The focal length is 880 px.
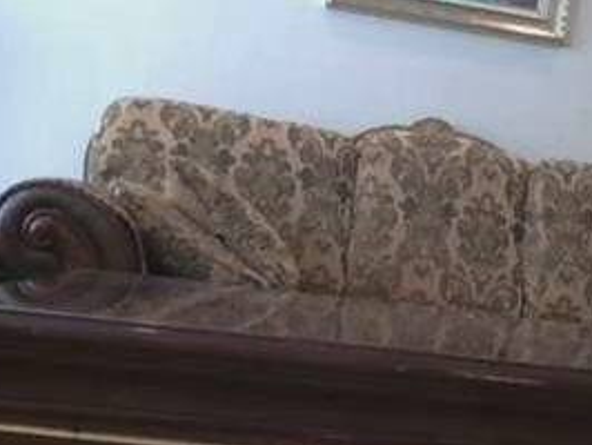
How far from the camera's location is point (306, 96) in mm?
2918

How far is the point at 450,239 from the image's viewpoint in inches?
103.21

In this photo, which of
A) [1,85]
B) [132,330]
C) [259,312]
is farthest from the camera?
[1,85]

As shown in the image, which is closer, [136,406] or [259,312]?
[136,406]

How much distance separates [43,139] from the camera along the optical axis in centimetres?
282.2

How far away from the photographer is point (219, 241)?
2066 millimetres

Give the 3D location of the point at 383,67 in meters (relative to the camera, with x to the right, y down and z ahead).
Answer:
(0.289, -0.499, 2.948)

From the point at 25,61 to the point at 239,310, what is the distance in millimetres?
2058

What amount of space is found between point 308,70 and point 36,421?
7.488ft

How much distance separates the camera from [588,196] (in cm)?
269.0

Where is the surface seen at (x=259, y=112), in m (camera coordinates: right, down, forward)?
(-0.117, -0.347, 2.892)

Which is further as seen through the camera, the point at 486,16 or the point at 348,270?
the point at 486,16

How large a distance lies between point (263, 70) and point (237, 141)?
0.403 m

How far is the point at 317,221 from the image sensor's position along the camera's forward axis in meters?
2.581

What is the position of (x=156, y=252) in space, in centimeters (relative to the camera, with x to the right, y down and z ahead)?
(-31.9, 7.3, 203.2)

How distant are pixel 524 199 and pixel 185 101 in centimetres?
111.1

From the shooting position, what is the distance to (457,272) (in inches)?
102.46

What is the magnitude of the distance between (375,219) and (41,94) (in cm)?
111.8

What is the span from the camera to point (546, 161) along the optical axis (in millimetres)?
2783

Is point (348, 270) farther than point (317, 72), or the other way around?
point (317, 72)

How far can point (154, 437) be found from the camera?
0.761 metres

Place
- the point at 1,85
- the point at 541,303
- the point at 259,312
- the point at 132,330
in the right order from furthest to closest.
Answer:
the point at 1,85, the point at 541,303, the point at 259,312, the point at 132,330

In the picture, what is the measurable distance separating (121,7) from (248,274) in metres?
1.237
